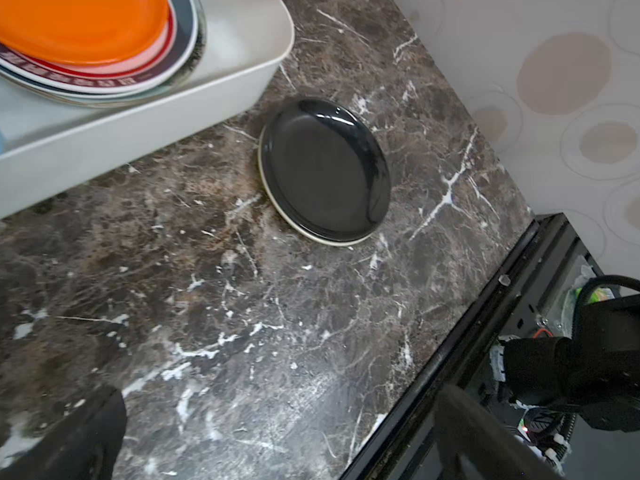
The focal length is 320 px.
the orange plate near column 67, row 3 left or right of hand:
left
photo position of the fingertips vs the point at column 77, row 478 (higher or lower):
higher
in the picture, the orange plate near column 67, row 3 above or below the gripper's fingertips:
above
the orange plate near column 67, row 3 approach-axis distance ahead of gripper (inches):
10
